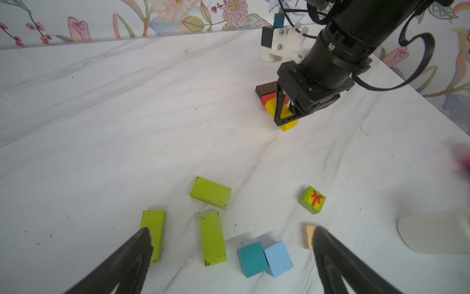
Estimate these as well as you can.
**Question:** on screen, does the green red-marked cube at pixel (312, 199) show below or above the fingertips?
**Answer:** above

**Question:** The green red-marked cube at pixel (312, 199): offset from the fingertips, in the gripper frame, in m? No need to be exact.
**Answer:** 0.13 m right; 0.11 m down; 0.14 m forward

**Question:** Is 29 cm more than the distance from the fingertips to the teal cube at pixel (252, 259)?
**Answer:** yes

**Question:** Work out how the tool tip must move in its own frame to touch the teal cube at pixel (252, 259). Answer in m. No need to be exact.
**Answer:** 0.03 m right; 0.13 m down; 0.06 m forward

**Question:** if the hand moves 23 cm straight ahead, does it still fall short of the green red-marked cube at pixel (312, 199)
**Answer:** no

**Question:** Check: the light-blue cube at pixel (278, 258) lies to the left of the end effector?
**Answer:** no

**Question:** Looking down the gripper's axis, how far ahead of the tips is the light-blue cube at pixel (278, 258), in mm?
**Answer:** 65 mm

